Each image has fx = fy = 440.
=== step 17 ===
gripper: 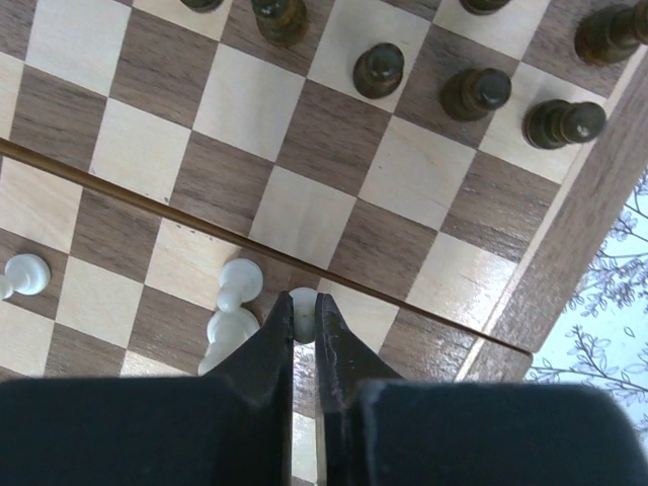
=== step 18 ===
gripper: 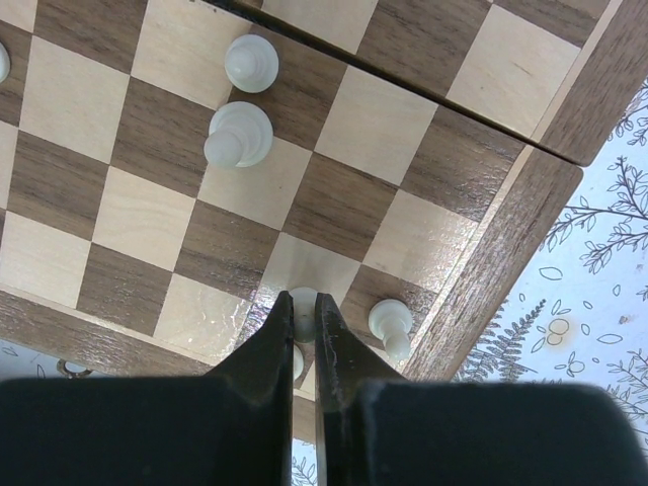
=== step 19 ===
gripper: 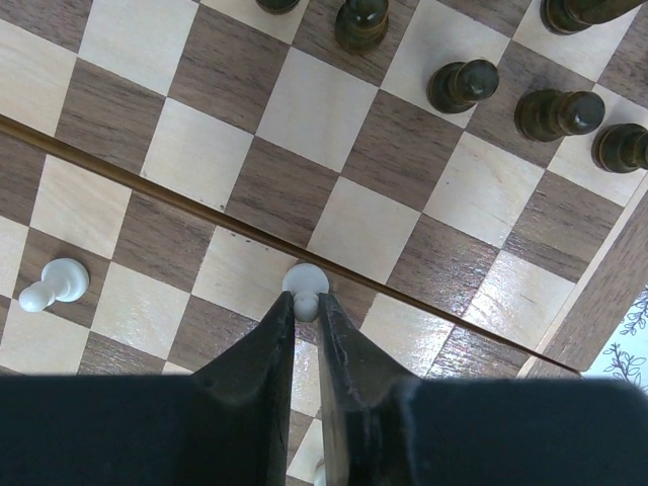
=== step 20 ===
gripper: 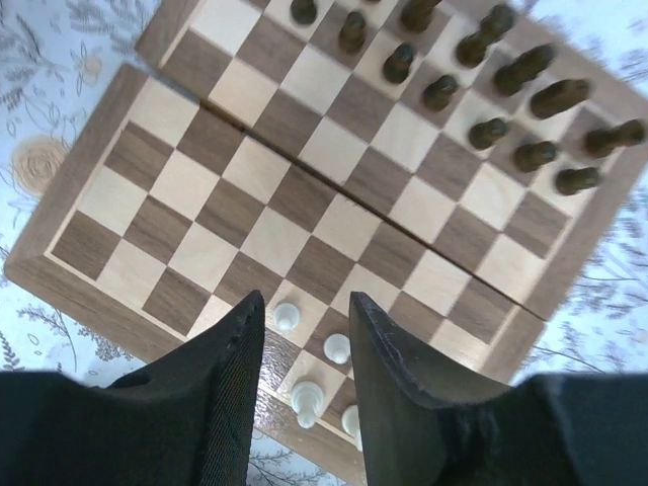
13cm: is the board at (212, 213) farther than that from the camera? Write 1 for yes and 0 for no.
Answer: 1
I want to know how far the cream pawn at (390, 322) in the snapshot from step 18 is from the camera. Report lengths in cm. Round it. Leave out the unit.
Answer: 15
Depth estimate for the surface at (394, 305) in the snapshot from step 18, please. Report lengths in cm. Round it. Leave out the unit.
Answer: 16
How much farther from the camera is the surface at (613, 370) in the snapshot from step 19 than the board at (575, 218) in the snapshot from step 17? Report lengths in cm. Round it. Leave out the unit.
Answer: 4
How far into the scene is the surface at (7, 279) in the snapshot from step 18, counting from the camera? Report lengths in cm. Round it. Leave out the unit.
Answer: 16
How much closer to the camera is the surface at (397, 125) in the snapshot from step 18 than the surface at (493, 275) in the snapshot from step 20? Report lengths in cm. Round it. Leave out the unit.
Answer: 12
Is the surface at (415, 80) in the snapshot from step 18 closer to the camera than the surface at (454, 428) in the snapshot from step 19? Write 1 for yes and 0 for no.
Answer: 0
